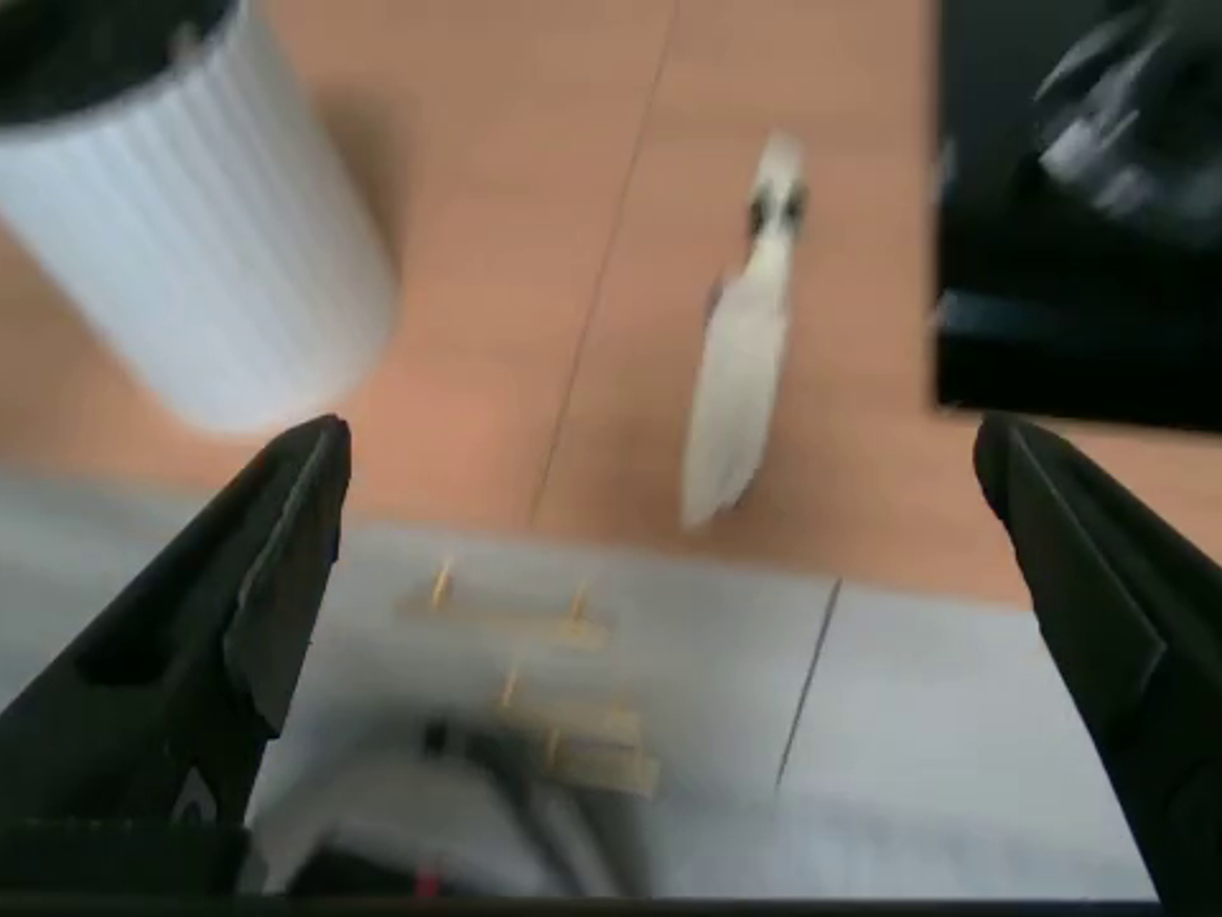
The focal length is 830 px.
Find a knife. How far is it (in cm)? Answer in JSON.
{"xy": [739, 357], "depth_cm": 43.6}
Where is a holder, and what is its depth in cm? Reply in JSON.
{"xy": [176, 217], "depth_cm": 36.1}
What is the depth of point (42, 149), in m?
0.318
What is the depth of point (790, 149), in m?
0.519
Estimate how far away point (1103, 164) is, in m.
0.482
